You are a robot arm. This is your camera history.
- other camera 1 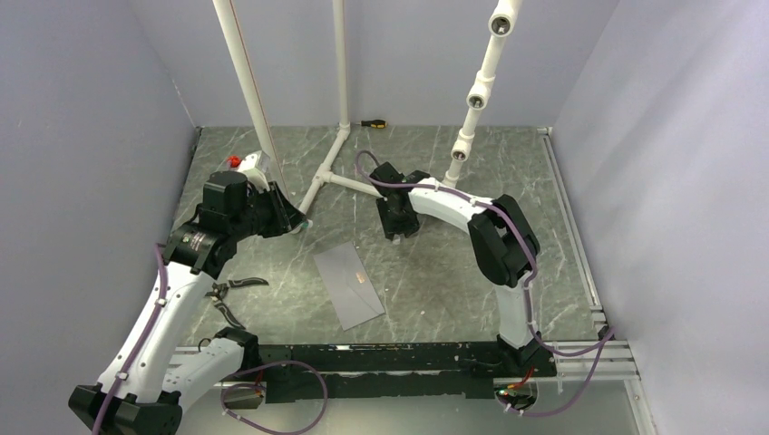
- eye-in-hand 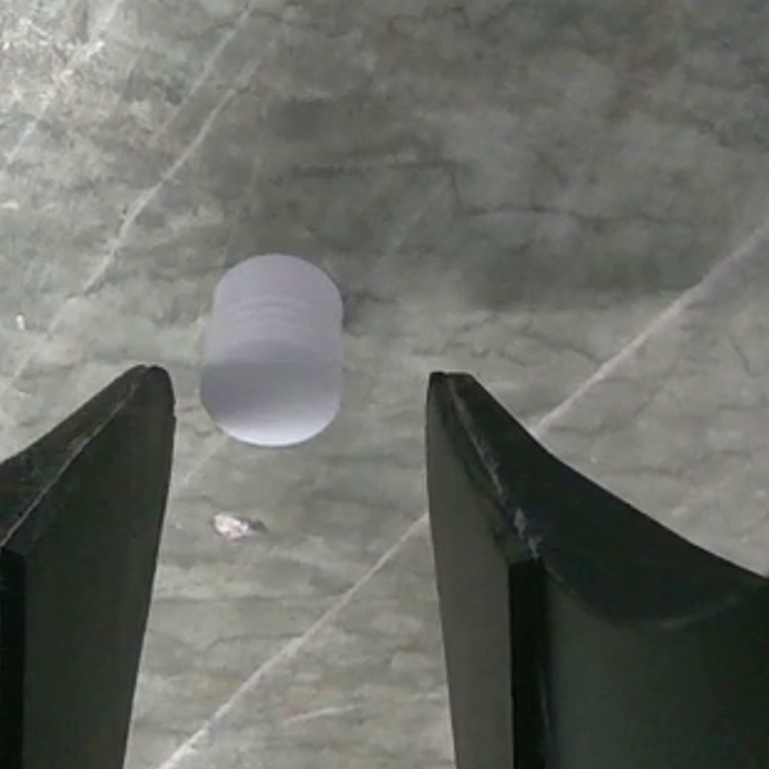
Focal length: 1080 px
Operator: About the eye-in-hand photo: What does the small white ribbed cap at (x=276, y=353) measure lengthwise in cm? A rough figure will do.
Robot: 3
